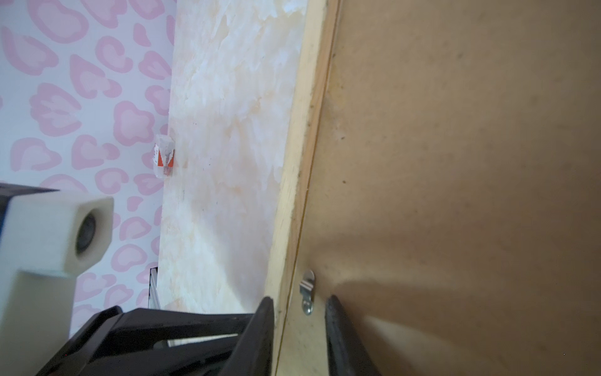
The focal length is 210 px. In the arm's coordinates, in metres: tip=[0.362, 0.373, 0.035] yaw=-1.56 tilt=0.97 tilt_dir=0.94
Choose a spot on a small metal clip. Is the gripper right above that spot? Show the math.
Small metal clip: pixel (307, 284)
Spot straight below the gripper: (324, 295)
Gap right in the picture ≈ -0.011 m
Gap up in the picture ≈ 0.003 m
Picture right, in the arm's axes = (cos(yaw), sin(yaw)) = (cos(-1.56), sin(-1.56)) = (0.011, -1.000)
Picture up, in the arm's axes = (-sin(yaw), cos(yaw)) = (1.000, 0.011)
Move = gap right × picture right + gap up × picture up = -0.011 × (0.011, -1.000) + 0.003 × (1.000, 0.011) = (0.003, 0.011) m
New position = tip + move = (0.362, 0.373) + (0.003, 0.011) = (0.365, 0.384) m
Distance to move = √(0.003² + 0.011²) = 0.011 m
Lined up (within 0.02 m)? 0.011 < 0.02, so yes
